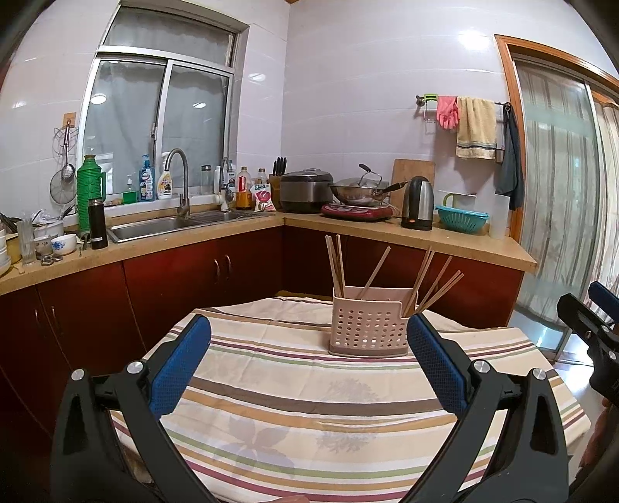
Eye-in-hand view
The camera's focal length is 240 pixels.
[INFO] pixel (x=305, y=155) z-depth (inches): 67.5
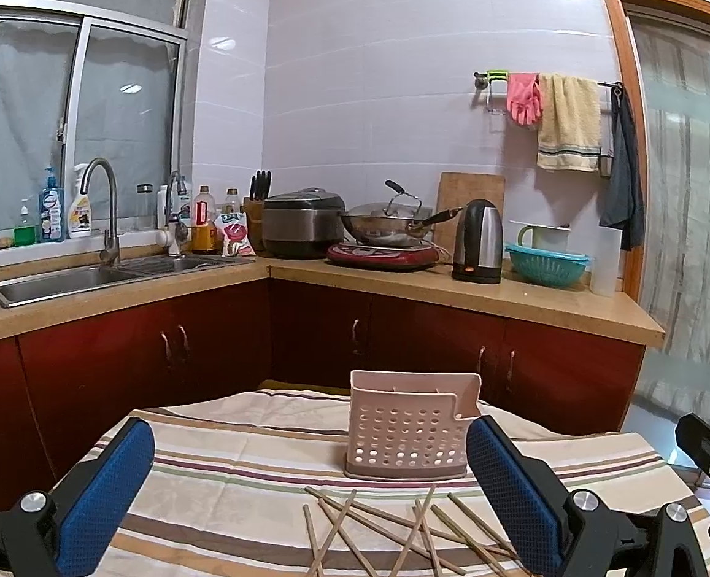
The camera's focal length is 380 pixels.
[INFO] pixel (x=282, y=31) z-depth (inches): 66.0
